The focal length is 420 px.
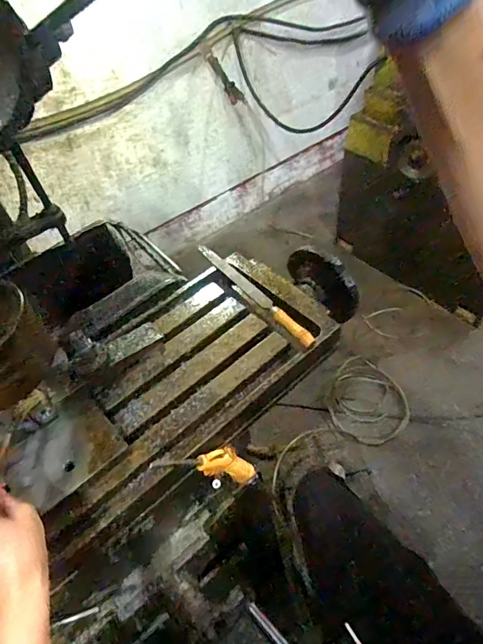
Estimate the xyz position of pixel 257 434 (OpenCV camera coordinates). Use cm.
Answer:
(5.7, 40.5, 150.7)

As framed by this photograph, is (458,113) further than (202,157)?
No

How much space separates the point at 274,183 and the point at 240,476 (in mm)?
2008

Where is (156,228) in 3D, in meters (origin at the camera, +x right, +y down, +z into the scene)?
(-0.380, -0.418, 1.858)

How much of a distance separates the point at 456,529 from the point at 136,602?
1030 millimetres

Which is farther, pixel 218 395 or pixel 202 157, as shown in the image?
pixel 202 157

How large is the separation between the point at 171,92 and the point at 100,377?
4.654 ft

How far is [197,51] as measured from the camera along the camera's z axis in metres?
1.550

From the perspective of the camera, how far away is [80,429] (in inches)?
19.75

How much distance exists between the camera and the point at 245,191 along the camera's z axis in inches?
83.47

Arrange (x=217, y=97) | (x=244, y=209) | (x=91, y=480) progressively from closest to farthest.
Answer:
(x=91, y=480)
(x=217, y=97)
(x=244, y=209)

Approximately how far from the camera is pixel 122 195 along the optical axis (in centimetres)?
168.1

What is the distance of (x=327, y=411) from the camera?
145.5 cm

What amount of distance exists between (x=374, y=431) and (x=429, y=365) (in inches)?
12.41

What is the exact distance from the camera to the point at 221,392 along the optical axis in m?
0.557

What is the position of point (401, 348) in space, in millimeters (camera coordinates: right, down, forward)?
(603, 101, 1574)

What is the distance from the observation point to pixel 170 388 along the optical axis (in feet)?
1.839

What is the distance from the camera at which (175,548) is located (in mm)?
593

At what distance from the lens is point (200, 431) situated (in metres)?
0.536

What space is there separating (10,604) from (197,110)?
1.739m

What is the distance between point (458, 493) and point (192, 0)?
1830 mm

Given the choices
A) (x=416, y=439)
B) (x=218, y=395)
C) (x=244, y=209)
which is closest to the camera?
(x=218, y=395)

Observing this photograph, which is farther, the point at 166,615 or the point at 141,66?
the point at 141,66
